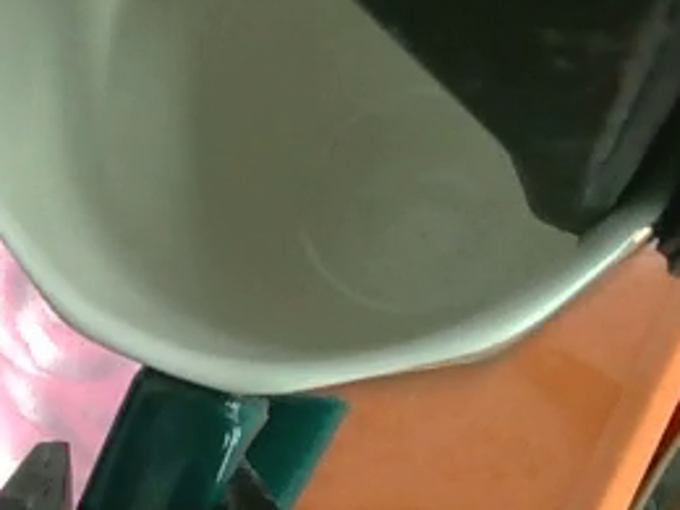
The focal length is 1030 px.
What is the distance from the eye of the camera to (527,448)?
30.4 cm

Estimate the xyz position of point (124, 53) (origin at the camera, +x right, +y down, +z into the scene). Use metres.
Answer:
(-0.028, -0.026, 0.132)

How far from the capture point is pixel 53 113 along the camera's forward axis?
0.396ft

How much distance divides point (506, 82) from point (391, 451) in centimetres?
29.1

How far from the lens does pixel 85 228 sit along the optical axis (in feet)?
0.386

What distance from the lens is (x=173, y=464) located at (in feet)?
0.374

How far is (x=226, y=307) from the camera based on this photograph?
0.406 ft

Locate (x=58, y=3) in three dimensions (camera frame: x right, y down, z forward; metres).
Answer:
(-0.034, -0.030, 0.121)

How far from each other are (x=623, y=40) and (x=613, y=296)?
30.0cm

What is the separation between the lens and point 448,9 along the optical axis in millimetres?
58

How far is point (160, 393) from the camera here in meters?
0.117

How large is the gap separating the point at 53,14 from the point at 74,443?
228mm

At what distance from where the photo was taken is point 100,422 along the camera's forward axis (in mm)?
326

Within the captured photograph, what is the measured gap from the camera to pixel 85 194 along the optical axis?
12.1cm

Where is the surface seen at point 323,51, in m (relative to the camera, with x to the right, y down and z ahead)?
(-0.003, -0.026, 0.138)
